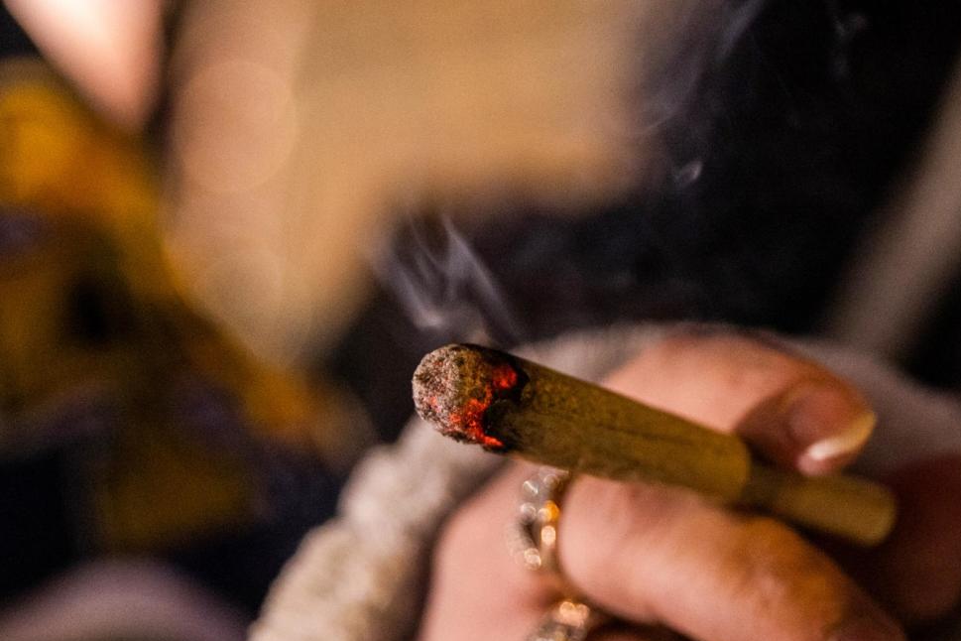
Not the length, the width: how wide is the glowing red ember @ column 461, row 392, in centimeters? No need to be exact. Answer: 1cm
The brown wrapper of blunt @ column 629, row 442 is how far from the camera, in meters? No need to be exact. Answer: 0.17m
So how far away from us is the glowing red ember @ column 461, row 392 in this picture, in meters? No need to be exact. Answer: 0.15m
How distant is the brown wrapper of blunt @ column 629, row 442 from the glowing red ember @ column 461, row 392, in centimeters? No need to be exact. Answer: 3cm
